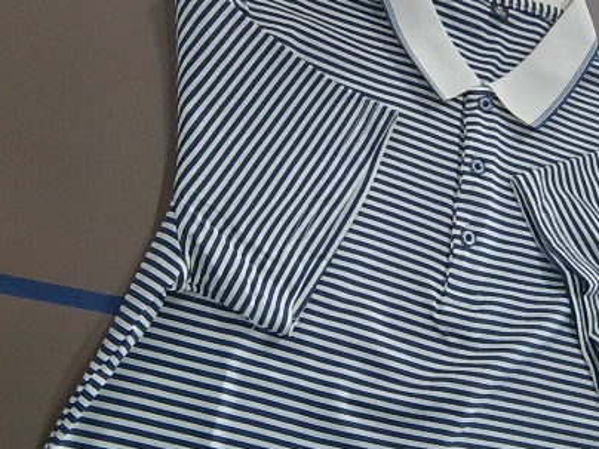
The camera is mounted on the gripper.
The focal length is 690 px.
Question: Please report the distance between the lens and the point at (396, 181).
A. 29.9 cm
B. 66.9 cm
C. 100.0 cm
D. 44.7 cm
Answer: D. 44.7 cm

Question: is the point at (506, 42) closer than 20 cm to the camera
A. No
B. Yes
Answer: A. No

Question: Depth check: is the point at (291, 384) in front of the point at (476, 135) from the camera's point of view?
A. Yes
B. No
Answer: A. Yes

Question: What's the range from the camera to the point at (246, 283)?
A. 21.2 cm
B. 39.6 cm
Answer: B. 39.6 cm

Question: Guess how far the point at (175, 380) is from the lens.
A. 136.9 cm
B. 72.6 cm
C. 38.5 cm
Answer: C. 38.5 cm

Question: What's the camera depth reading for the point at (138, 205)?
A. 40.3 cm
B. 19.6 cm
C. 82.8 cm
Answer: A. 40.3 cm

